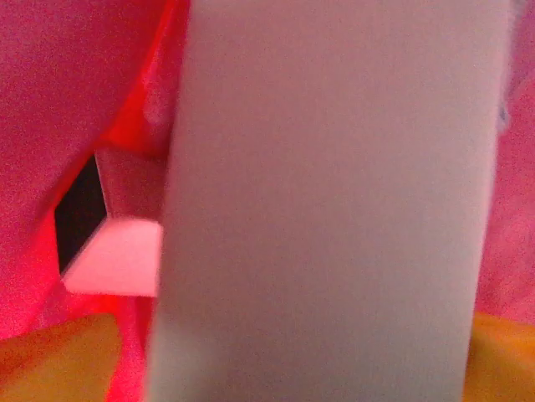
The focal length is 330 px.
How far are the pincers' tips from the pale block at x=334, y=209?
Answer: 4.3 cm
